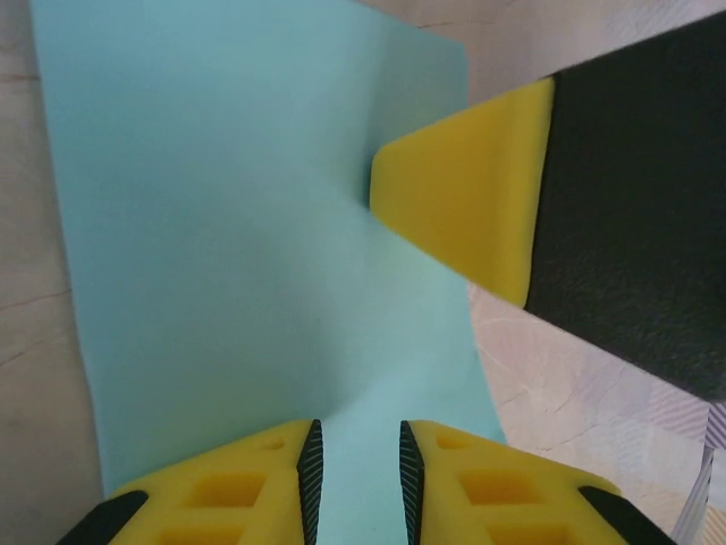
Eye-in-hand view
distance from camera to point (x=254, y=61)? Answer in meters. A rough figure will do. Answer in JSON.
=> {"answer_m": 0.08}
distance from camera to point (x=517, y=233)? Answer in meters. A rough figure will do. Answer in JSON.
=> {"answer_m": 0.07}
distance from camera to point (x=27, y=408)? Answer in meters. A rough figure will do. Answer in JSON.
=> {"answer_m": 0.06}
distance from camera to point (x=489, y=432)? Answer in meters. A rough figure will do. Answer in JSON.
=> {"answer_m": 0.15}
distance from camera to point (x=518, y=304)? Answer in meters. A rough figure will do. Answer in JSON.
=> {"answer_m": 0.07}
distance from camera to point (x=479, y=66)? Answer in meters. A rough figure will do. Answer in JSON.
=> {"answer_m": 0.12}
